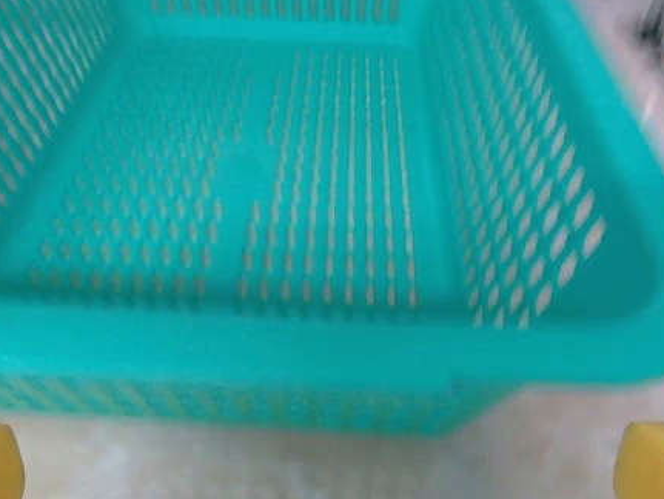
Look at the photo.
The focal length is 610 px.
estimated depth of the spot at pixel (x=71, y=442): 0.21 metres
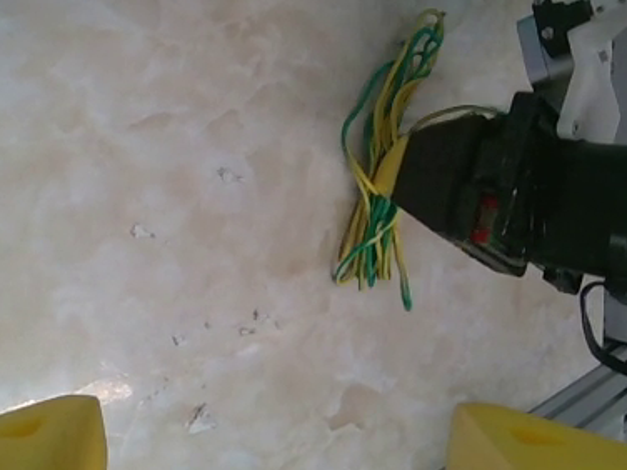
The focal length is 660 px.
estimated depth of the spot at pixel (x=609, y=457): 0.08 metres
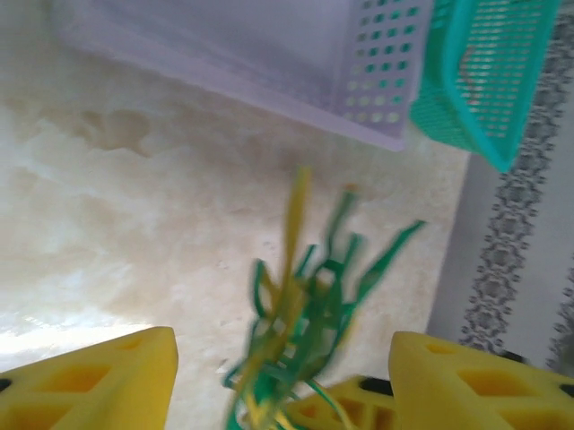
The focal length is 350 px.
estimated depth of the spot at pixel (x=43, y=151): 0.19 metres
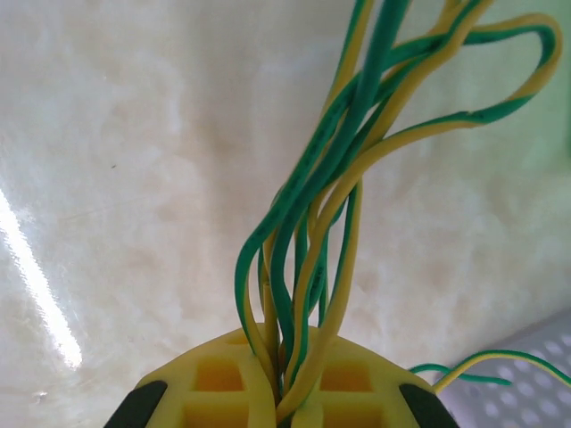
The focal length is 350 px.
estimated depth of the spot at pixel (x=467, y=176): 0.20 metres
